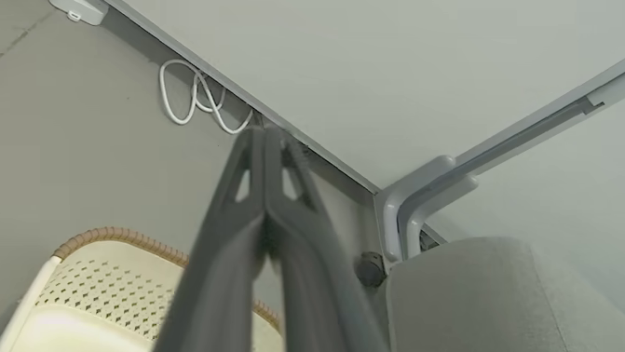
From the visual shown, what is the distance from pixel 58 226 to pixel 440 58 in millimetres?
623

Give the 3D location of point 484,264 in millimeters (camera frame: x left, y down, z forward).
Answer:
(-240, 120, 675)

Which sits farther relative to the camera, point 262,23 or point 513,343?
point 262,23

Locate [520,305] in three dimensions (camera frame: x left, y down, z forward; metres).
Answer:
(-0.256, 0.158, 0.607)

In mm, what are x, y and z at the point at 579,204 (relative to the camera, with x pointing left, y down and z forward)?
(-563, 56, 1010)

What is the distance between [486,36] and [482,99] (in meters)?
0.128

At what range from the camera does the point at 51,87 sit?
0.621 meters

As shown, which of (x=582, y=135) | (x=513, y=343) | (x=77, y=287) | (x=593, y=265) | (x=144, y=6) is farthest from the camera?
(x=593, y=265)

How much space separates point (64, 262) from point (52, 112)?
0.951 feet

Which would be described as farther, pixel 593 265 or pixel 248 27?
pixel 593 265

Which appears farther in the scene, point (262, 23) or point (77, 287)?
point (262, 23)

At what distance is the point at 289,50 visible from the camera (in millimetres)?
758

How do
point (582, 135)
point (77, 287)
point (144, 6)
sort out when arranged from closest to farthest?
point (77, 287) → point (144, 6) → point (582, 135)

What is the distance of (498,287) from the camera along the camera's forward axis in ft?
2.083

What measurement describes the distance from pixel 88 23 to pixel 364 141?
0.549 metres

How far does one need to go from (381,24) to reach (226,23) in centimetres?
25.3

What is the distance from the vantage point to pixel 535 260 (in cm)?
66.3

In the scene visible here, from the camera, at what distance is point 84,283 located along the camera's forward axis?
0.468 meters

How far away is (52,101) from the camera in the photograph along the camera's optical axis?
610 millimetres

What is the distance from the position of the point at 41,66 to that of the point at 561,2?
0.782 meters

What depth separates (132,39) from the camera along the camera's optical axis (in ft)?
2.574

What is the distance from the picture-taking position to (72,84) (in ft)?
2.128

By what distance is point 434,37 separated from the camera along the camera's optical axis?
732 mm
